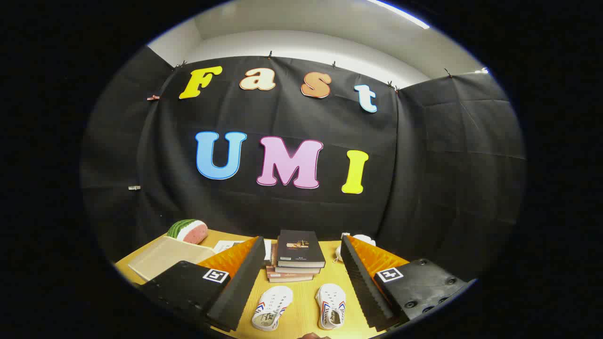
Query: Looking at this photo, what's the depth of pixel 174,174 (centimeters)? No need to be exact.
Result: Roughly 78 cm.
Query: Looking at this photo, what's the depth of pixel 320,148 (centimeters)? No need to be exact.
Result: Roughly 90 cm.
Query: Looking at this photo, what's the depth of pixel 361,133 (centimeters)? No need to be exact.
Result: Roughly 93 cm.
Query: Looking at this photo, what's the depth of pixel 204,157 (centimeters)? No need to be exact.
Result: Roughly 82 cm.
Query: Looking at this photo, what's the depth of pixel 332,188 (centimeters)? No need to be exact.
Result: Roughly 94 cm.
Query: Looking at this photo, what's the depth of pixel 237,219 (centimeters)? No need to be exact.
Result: Roughly 88 cm.
